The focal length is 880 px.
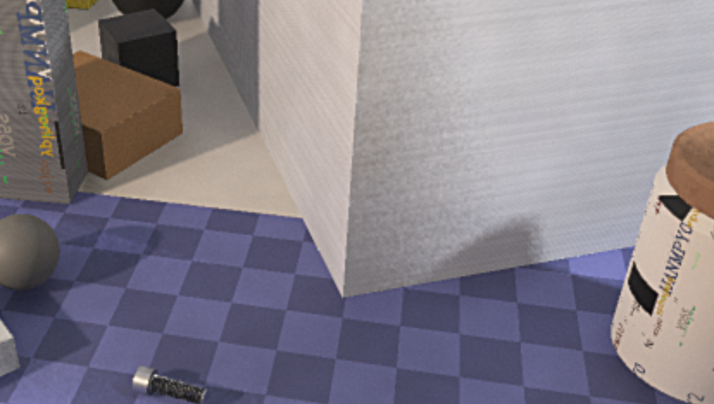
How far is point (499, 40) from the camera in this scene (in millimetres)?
397

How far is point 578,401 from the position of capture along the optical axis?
41.3cm

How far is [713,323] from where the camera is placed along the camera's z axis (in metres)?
0.384

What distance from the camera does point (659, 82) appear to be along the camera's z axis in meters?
0.444

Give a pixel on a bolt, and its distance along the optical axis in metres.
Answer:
(166, 387), 0.386 metres

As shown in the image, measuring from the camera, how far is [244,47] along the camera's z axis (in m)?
0.586

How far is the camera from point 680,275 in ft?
1.255

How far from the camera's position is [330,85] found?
420 mm

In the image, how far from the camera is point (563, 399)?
41.3 centimetres
